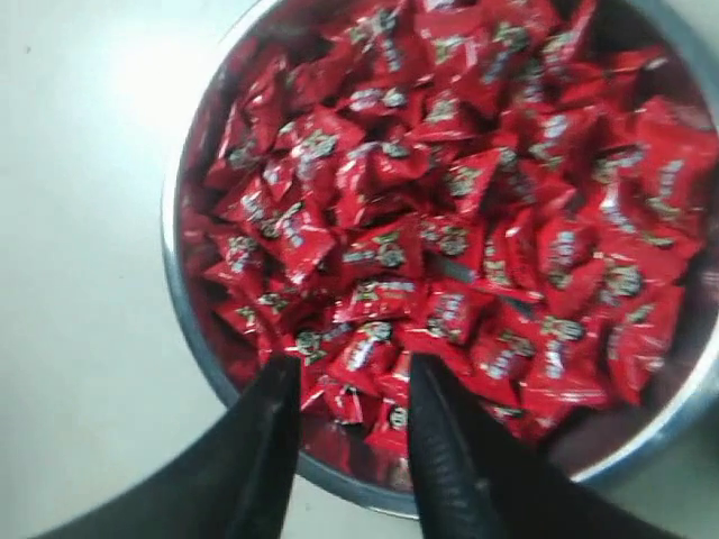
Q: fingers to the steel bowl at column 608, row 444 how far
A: 0.116 meters
